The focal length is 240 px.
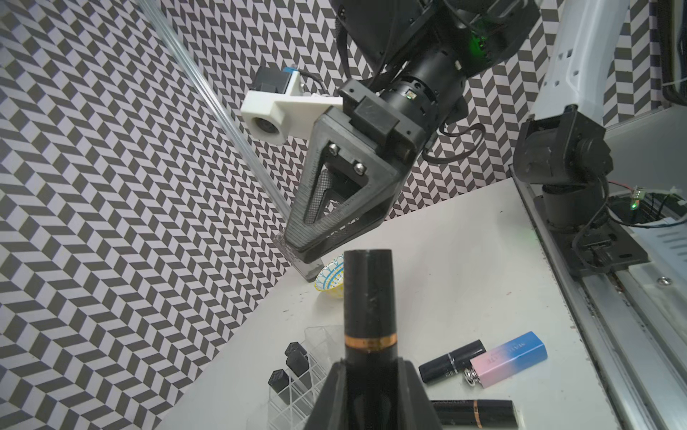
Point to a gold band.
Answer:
[371,343]

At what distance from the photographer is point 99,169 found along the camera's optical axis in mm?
509

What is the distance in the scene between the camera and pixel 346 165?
0.541 feet

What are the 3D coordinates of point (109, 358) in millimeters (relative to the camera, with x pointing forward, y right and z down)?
(457, -489, 226)

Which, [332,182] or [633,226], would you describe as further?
[633,226]

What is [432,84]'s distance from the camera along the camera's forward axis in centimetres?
20.0

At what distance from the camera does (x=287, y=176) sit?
2.727ft

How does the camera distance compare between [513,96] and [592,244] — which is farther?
[513,96]

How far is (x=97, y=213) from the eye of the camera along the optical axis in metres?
0.493

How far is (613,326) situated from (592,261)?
7.3 cm

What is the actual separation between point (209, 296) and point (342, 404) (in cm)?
69.3

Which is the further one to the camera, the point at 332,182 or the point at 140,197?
the point at 140,197

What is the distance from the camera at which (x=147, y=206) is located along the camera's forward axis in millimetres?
563

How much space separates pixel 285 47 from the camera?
62.1 cm

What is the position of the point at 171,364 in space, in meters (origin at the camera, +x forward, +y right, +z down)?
(0.529, -0.427, 0.274)

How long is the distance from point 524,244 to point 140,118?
86.4 cm

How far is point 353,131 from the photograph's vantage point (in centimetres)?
16.0

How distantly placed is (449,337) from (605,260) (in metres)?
0.184
